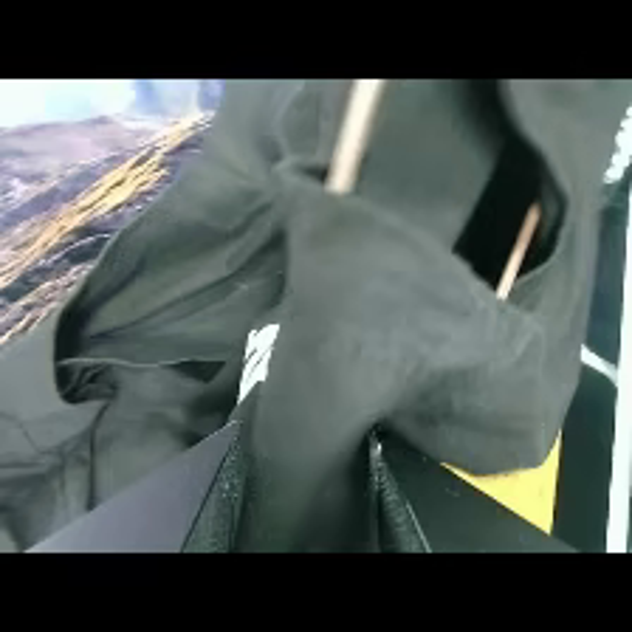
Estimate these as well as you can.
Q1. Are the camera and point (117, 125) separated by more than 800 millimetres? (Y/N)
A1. N

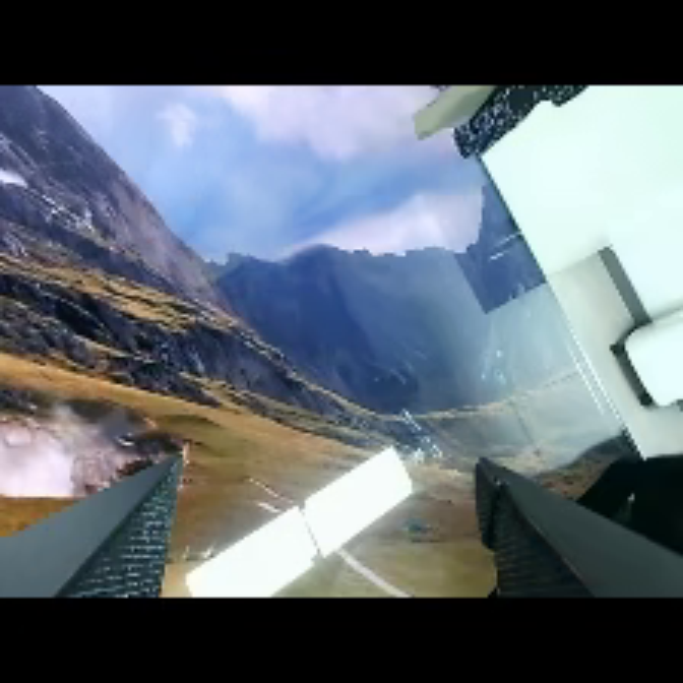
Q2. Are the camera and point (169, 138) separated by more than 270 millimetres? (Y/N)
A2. Y

